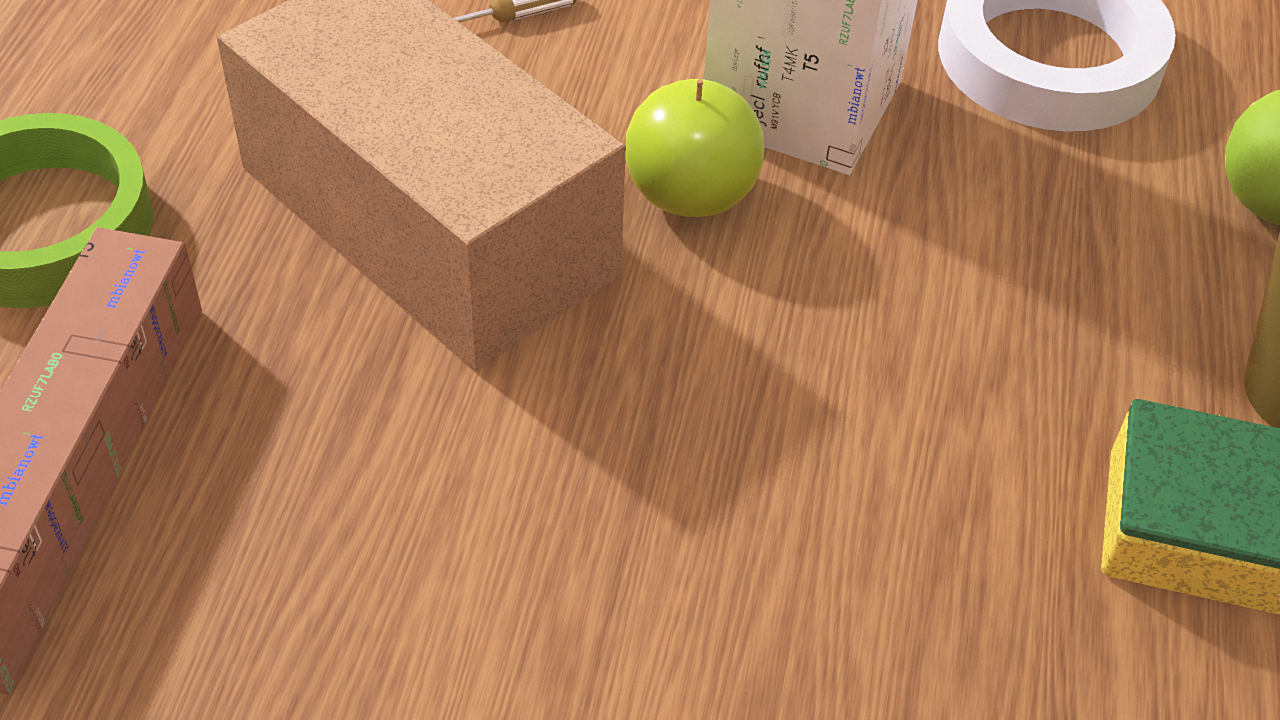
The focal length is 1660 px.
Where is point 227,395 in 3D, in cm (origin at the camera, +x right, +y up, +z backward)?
(-16.7, -1.4, -67.4)

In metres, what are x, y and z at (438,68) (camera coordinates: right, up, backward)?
(-0.084, 0.121, -0.691)

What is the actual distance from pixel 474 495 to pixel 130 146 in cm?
23.3

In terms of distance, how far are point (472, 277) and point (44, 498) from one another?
0.576 ft

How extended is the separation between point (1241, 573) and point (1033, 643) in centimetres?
8.0

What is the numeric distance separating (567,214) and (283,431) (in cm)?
14.3

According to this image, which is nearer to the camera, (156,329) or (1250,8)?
(156,329)

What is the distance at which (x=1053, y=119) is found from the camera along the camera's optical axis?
0.790 metres

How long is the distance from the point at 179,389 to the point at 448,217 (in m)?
0.138

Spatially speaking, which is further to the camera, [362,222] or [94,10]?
[94,10]

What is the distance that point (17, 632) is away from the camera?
0.582m

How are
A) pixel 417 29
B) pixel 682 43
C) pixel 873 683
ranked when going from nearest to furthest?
pixel 873 683 → pixel 417 29 → pixel 682 43

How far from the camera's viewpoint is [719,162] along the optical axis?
709mm

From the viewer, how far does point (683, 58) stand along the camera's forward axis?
2.690ft

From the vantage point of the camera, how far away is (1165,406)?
0.643 meters

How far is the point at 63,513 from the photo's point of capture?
602mm

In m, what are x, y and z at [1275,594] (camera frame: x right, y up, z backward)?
(0.234, -0.086, -0.613)

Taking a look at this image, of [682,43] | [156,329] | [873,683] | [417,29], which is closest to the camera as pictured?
[873,683]

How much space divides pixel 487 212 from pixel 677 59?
0.217 m

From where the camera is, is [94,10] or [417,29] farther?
[94,10]

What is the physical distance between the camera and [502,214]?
63.8 centimetres

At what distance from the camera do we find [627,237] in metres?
0.739

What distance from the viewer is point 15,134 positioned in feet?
2.415
